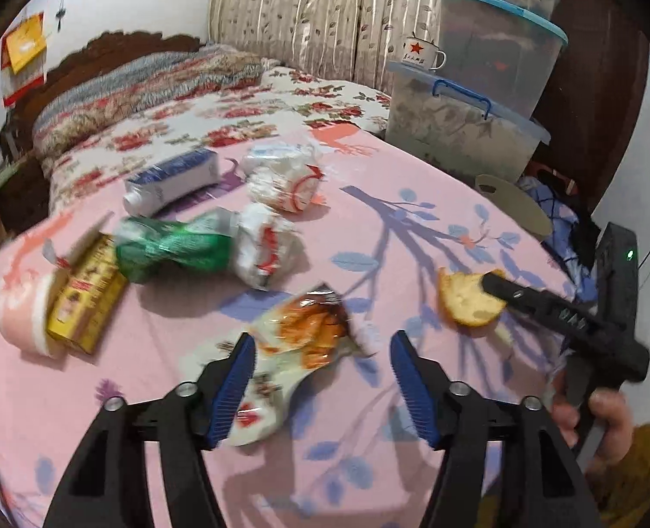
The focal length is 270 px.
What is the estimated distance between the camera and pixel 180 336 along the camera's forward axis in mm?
175

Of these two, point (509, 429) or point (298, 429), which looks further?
point (298, 429)

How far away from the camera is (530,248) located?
32.7cm

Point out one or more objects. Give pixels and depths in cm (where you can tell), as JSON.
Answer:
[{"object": "yellow box", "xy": [85, 299]}, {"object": "empty snack wrapper", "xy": [301, 342], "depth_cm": 16.5}, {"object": "enamel mug", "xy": [420, 54], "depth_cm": 49.0}, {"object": "blue-white carton", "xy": [171, 182], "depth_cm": 26.8}, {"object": "pink roll", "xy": [20, 316]}, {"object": "crushed green can", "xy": [176, 247], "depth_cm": 16.2}]

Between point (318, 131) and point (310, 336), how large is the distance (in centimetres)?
50.3

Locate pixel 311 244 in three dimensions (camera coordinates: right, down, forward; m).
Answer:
(-0.014, -0.019, 0.264)

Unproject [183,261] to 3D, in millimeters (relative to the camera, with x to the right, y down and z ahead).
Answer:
(-99, -2, 167)

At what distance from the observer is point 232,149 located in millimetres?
437

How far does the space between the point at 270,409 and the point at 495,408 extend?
12.4 cm

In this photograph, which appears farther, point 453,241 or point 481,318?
point 453,241

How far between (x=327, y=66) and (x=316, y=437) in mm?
1719

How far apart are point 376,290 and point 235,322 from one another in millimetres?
124

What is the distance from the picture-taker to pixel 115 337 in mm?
161

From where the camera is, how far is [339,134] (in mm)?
535

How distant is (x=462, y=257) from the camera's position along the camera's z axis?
11.17 inches

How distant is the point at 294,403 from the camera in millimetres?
157

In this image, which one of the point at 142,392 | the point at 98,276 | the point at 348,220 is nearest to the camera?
the point at 142,392

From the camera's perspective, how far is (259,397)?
144 mm
